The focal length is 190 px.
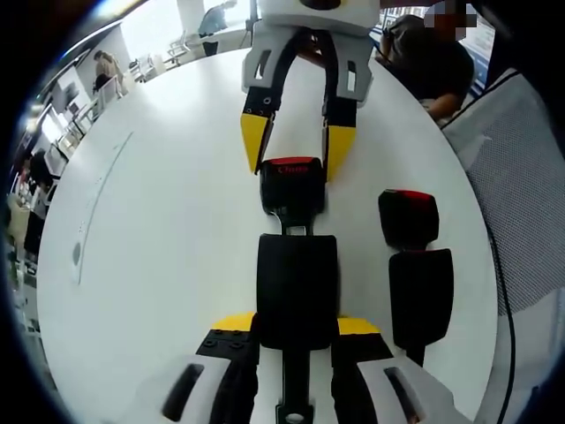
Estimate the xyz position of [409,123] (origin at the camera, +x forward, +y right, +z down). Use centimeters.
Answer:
(20.5, 17.5, -15.2)

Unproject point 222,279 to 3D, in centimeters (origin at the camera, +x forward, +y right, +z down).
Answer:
(12.7, -5.1, 4.0)

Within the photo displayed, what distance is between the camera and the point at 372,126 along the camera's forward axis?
0.194 metres

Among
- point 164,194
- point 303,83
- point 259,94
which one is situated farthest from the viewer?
point 303,83

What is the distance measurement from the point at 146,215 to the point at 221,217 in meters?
0.088

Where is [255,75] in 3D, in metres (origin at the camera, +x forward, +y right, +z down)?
(0.104, -0.027, -0.112)

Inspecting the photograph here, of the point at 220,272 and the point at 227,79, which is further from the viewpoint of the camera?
the point at 227,79

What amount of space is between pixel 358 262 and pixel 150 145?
0.290 m

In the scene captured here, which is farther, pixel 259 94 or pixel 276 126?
pixel 276 126

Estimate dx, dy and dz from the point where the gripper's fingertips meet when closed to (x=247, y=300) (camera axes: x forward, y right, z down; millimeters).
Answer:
(6, -34, -6)

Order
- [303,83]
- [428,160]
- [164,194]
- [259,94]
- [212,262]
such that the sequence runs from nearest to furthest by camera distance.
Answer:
[259,94], [212,262], [164,194], [428,160], [303,83]

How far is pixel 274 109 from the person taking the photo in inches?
4.56

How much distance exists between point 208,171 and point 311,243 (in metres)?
0.123

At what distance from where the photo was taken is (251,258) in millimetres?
133

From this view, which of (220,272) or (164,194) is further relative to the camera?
(164,194)

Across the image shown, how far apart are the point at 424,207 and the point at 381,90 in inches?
10.65

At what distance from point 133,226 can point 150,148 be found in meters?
0.118

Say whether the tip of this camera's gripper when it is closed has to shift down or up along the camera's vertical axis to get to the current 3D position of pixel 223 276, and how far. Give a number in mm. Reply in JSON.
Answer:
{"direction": "up", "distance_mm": 21}

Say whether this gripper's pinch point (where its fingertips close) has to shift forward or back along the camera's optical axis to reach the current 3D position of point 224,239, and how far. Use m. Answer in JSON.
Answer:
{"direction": "forward", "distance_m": 0.023}

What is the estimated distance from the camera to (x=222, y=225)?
14.3 centimetres

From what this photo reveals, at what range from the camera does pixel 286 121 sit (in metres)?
0.191

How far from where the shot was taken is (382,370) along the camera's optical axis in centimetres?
4.8

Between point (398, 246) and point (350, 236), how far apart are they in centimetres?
4.2

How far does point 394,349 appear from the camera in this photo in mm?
105

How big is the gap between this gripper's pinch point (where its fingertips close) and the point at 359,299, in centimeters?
4.7

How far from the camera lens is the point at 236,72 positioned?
10.66 inches

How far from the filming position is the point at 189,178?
0.529 ft
